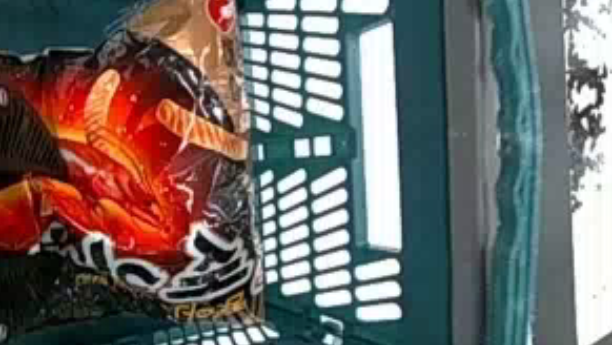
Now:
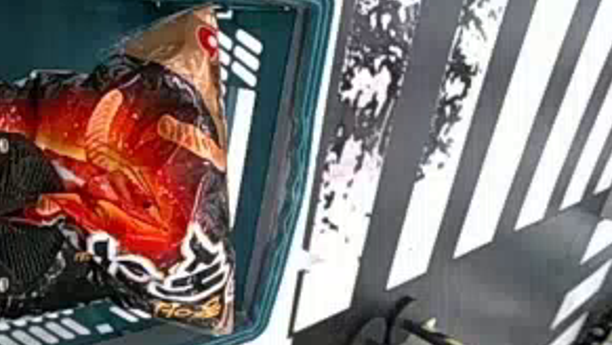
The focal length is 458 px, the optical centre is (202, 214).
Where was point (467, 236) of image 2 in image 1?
out of view
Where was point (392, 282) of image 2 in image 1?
[583, 342]
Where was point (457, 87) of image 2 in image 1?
[587, 95]
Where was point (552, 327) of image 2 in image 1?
out of view
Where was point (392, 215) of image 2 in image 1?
[554, 258]
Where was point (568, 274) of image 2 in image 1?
out of view
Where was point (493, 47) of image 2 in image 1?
out of view
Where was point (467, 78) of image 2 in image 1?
[598, 83]
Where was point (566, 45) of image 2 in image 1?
out of view
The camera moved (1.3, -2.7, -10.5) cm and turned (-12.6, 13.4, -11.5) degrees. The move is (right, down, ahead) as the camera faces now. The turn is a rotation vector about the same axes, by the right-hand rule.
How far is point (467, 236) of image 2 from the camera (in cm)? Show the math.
Match in image 1: out of view, so can't triangulate
Depth ≈ 288.0 cm
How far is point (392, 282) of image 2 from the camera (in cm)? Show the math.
Match in image 1: (583, 342)
Lens distortion: small
With the camera's turn undone = (583, 342) rotated by (12.6, -13.4, 11.5) degrees = (400, 279)
Disparity in x = 400 − 392 = 8 px, too small to triangulate
Depth ≈ 246.6 cm
